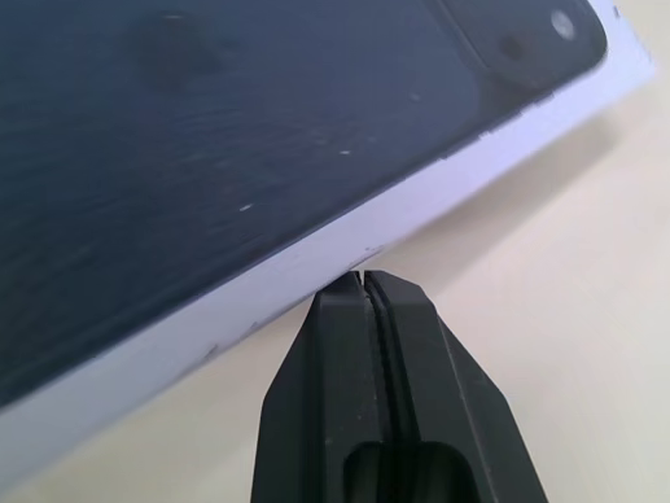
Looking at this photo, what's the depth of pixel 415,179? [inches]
approximately 3.8 in
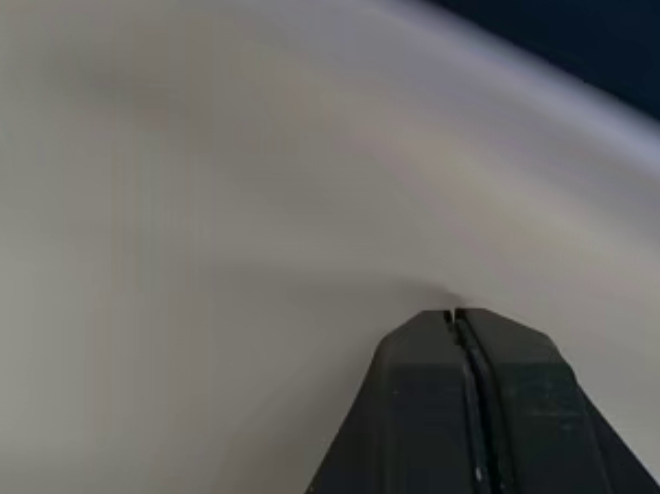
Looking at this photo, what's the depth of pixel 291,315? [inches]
approximately 4.0 in
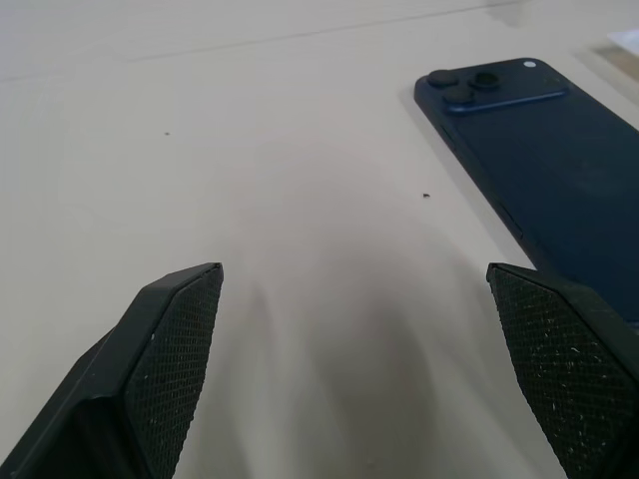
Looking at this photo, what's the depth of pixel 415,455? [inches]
approximately 3.9 in
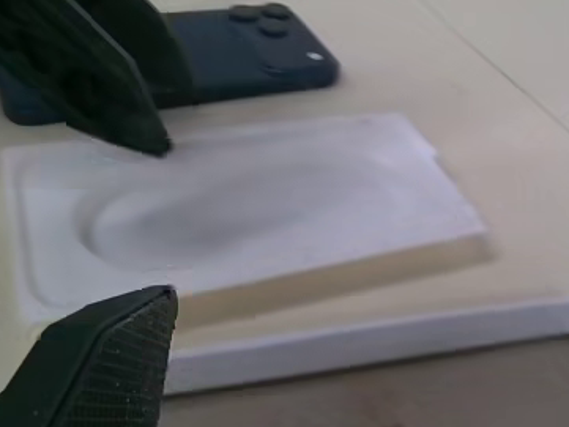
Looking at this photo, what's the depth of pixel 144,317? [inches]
approximately 3.4 in
